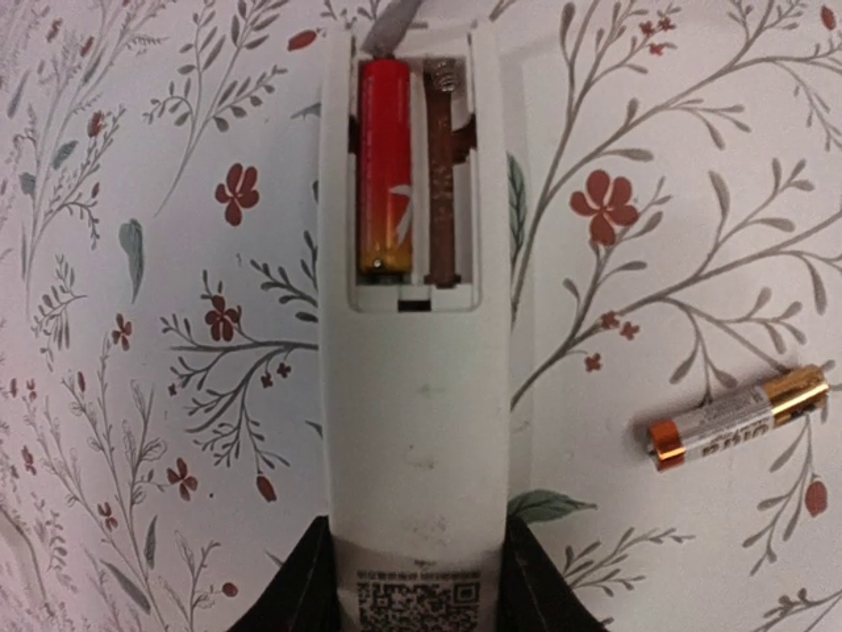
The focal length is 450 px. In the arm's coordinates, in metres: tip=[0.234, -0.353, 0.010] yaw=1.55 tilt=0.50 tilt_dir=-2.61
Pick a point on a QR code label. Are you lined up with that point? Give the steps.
QR code label: pixel (425, 599)
Where the gripper would land: (428, 519)
Error right in the picture ≈ 0.005 m
Error up in the picture ≈ -0.007 m
Picture right, in the arm's axes = (cos(yaw), sin(yaw)) = (cos(1.55), sin(1.55)) = (0.021, 1.000)
Picture up, in the arm's axes = (-sin(yaw), cos(yaw)) = (-1.000, 0.021)
Move = error right * picture right + error up * picture up = 0.005 * (0.021, 1.000) + (-0.007) * (-1.000, 0.021) = (0.007, 0.005) m
Target = tip + move = (0.234, -0.353) + (0.007, 0.005) = (0.241, -0.348) m
Distance to move = sqrt(0.007^2 + 0.005^2) = 0.009 m
Lined up (within 0.02 m)? 0.009 < 0.02, so yes
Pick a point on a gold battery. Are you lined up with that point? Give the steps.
Gold battery: pixel (743, 415)
Where the gripper would land: (428, 519)
Error right in the picture ≈ 0.068 m
Error up in the picture ≈ 0.031 m
Picture right, in the arm's axes = (cos(yaw), sin(yaw)) = (cos(1.55), sin(1.55)) = (0.021, 1.000)
Picture up, in the arm's axes = (-sin(yaw), cos(yaw)) = (-1.000, 0.021)
Move = error right * picture right + error up * picture up = 0.068 * (0.021, 1.000) + 0.031 * (-1.000, 0.021) = (-0.030, 0.069) m
Target = tip + move = (0.234, -0.353) + (-0.030, 0.069) = (0.204, -0.284) m
Distance to move = sqrt((-0.030)^2 + 0.069^2) = 0.075 m
Lined up (within 0.02 m)? 0.075 >= 0.02, so no
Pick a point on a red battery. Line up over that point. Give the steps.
Red battery: pixel (384, 211)
Where the gripper would land: (428, 519)
Error right in the picture ≈ -0.002 m
Error up in the picture ≈ 0.070 m
Picture right, in the arm's axes = (cos(yaw), sin(yaw)) = (cos(1.55), sin(1.55)) = (0.021, 1.000)
Picture up, in the arm's axes = (-sin(yaw), cos(yaw)) = (-1.000, 0.021)
Move = error right * picture right + error up * picture up = -0.002 * (0.021, 1.000) + 0.070 * (-1.000, 0.021) = (-0.070, -0.001) m
Target = tip + move = (0.234, -0.353) + (-0.070, -0.001) = (0.164, -0.354) m
Distance to move = sqrt((-0.070)^2 + (-0.001)^2) = 0.070 m
Lined up already (within 0.02 m)? 0.070 >= 0.02, so no
